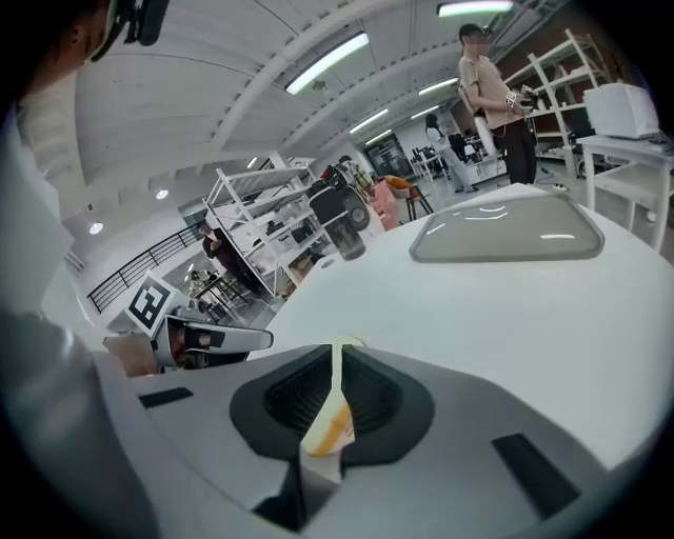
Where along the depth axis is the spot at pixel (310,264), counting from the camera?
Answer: 2449 millimetres.
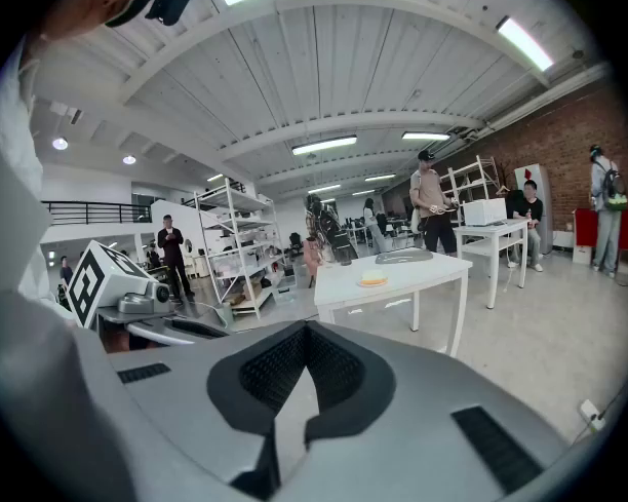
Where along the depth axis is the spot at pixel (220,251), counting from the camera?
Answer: 2286 millimetres.
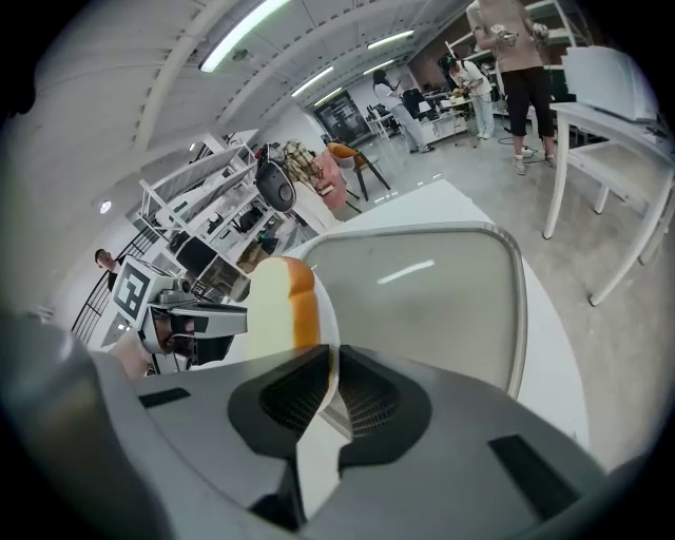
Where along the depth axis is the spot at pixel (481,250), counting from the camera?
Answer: 144 millimetres.
